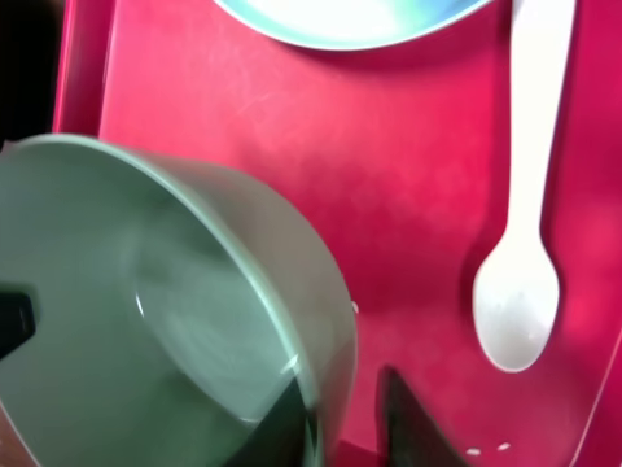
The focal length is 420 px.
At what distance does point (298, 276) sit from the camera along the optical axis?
3.81 inches

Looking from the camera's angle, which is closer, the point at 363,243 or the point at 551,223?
the point at 551,223

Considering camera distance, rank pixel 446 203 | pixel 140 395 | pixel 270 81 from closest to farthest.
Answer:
pixel 140 395
pixel 446 203
pixel 270 81

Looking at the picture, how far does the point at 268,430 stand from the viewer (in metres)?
0.065

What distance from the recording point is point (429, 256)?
18.4 centimetres

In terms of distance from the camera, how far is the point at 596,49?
0.153 metres

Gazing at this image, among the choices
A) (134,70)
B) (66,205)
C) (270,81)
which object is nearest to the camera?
(66,205)

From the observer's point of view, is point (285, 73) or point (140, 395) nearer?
point (140, 395)

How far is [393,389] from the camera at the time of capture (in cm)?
7.9

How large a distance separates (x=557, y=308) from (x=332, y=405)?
4.91 inches

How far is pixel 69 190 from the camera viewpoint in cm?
13.2

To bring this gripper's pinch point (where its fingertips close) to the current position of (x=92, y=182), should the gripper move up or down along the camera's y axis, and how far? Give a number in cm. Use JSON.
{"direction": "up", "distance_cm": 5.0}

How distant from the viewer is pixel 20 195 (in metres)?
0.127

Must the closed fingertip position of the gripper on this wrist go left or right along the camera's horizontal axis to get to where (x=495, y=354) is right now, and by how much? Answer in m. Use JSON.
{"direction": "right", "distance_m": 0.069}

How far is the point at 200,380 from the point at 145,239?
5.5 cm

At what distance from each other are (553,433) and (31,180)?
0.216 m

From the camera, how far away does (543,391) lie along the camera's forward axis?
0.172m

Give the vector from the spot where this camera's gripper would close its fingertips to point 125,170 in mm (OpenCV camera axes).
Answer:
(-63, -53, 35)

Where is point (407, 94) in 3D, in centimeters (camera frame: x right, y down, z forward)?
(4.2, -6.1, 18.0)

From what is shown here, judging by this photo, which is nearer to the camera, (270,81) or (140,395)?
(140,395)

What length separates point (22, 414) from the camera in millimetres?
136

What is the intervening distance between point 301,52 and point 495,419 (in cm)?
18.8

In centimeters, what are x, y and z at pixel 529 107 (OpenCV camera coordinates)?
(8.5, -4.9, 15.6)

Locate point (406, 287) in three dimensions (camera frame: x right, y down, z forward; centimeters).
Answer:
(4.4, 2.4, 18.9)

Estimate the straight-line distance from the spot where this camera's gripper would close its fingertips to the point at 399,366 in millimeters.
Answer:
108

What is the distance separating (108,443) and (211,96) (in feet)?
0.506
